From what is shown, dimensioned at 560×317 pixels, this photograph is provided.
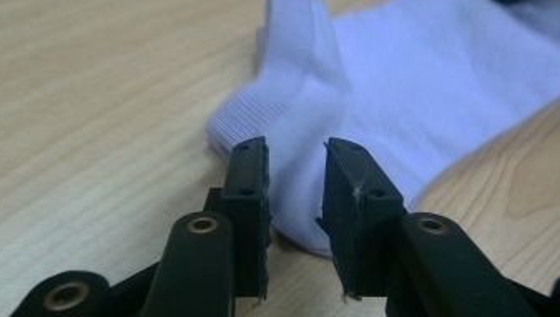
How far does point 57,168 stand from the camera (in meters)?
0.121

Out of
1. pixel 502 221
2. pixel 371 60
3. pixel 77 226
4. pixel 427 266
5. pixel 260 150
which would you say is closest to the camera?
pixel 427 266

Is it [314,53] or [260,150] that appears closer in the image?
[260,150]

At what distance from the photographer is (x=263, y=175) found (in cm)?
8.3

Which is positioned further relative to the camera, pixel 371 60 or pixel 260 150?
pixel 371 60

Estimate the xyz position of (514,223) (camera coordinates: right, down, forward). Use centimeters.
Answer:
(8.7, 2.4, 13.8)

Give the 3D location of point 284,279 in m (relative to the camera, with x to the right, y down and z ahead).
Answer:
(0.001, 0.039, 0.115)

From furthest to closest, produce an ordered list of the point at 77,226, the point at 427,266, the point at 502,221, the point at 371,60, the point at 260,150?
1. the point at 371,60
2. the point at 502,221
3. the point at 77,226
4. the point at 260,150
5. the point at 427,266

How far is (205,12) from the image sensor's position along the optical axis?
16.8 centimetres

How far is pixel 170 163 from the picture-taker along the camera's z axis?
0.128 m

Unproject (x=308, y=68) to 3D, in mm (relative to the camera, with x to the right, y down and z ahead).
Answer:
(10, -31, 127)

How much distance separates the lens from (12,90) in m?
0.133

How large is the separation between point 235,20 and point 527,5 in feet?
0.477

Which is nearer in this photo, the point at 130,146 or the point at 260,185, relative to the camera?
the point at 260,185

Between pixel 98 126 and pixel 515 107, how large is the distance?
173 mm

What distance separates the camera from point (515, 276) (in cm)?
12.8

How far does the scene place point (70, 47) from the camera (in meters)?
0.147

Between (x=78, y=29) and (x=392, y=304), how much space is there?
160mm

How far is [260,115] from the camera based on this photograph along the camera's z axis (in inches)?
4.47

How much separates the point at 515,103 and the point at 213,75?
0.133 meters

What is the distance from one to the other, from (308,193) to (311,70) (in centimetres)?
4.5

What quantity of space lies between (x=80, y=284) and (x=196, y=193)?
2.67 inches

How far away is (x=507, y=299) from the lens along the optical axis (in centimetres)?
5.4
